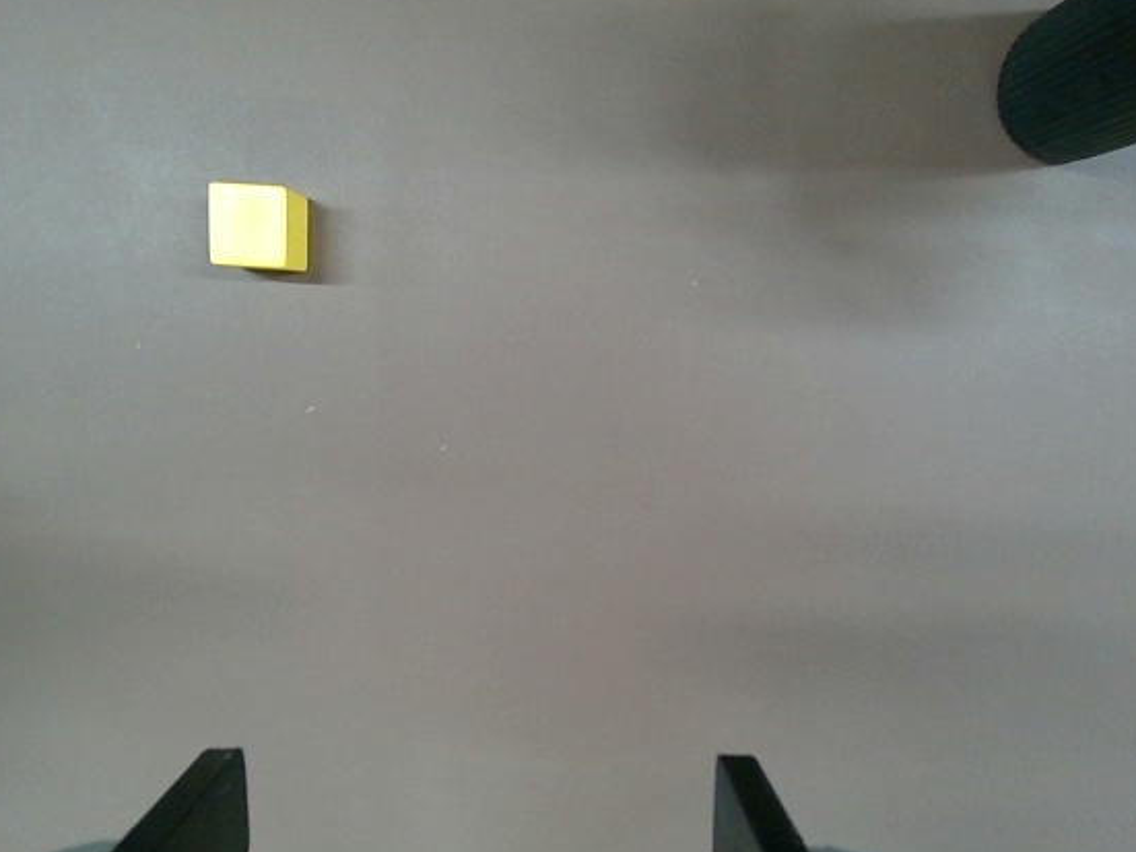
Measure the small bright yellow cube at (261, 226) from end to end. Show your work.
Real span ≈ 6.0 cm
Endpoints: (209, 224), (306, 229)
Span in pixels = √((306 - 209)² + (229 - 224)²) = 97 px
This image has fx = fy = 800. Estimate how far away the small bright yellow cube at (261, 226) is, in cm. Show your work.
Distance = focal length · real span / span in pixels = 800 · 6.0 / 97 = 49.5 cm
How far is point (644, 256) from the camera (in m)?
0.545
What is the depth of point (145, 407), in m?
0.575
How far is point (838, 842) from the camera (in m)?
0.623
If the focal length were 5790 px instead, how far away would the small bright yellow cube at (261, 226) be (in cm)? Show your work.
Distance = focal length · real span / span in pixels = 5790 · 6.0 / 97 = 358.1 cm
